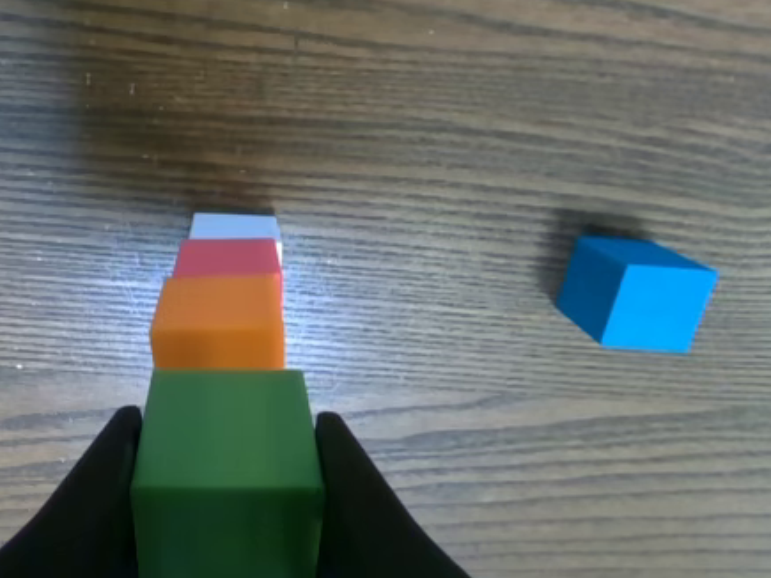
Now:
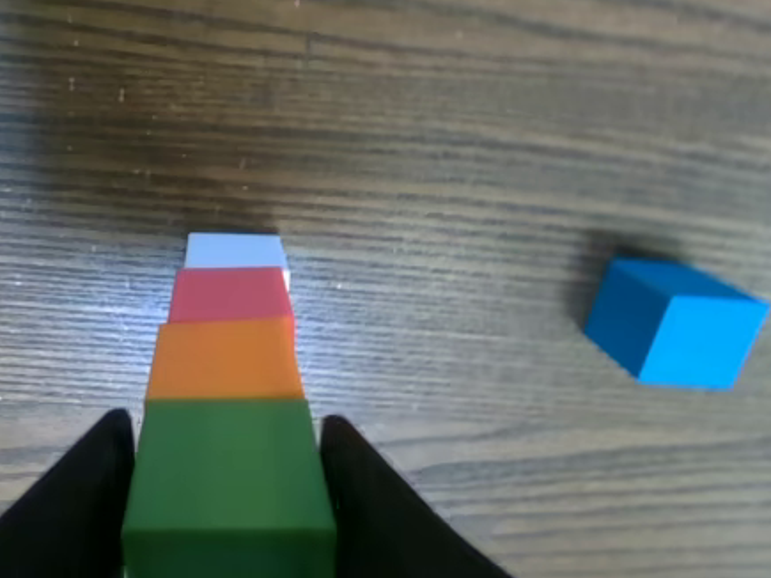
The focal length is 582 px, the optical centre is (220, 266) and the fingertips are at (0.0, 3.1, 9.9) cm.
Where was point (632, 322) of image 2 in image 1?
[596, 293]
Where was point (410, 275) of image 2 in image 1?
[393, 252]
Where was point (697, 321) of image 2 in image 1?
[649, 286]
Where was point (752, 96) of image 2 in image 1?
[700, 85]
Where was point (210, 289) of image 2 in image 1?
[207, 254]
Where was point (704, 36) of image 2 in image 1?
[652, 31]
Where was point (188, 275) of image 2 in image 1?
[191, 244]
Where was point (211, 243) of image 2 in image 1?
[213, 220]
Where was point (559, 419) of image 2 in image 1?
[537, 389]
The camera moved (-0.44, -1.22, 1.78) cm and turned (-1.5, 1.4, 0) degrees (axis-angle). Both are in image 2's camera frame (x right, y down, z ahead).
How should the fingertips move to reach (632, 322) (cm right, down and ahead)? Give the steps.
Match in image 1: (596, 293)
Lens distortion: small
Without the rotation = (596, 293) rotated by (1.5, -1.4, 0) degrees = (576, 277)
Parallax in x = 576 − 632 = -56 px
Pixels from centre = 576 − 220 = 356 px
Depth = (focal length × move right − pixels from centre × move ahead) / parallax = (582 × (-0.44) − 356 × 1.78) / (-56) = (-256.08 − 633.68) / (-56) = -889.76 / (-56) = 15.9 cm
Right of the camera = (x − centre x) × depth / focal length = (632 − 220) × 15.9 / 582 = 11.3 cm
Down from the camera = (y − centre y) × depth / focal length = (322 − 266) × 15.9 / 582 = 1.5 cm
Offset = (right, down, depth) − fingertips = (11.3, 1.5, 15.9) − (0.0, 3.1, 9.9) = (11.3, -1.6, 6.0) cm
If I closed now, would that point be between the fingertips? no
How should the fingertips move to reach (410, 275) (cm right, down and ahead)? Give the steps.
Match in image 1: (393, 252)
Lens distortion: small
Without the rotation = (393, 252) rotated by (1.5, -1.4, 0) degrees = (378, 237)
Parallax in y = 237 − 275 = -38 px
Pixels from centre = 237 − 266 = -29 px
Depth = (focal length × move down − pixels from centre × move ahead) / parallax = (582 × (-1.22) − (-29) × 1.78) / (-38) = (-710.04 − (-51.62)) / (-38) = -658.42 / (-38) = 17.3 cm
Right of the camera = (x − centre x) × depth / focal length = (410 − 220) × 17.3 / 582 = 5.6 cm
Down from the camera = (y − centre y) × depth / focal length = (275 − 266) × 17.3 / 582 = 0.3 cm
Offset = (right, down, depth) − fingertips = (5.6, 0.3, 17.3) − (0.0, 3.1, 9.9) = (5.6, -2.8, 7.4) cm
If I closed now, would that point be between the fingertips? no
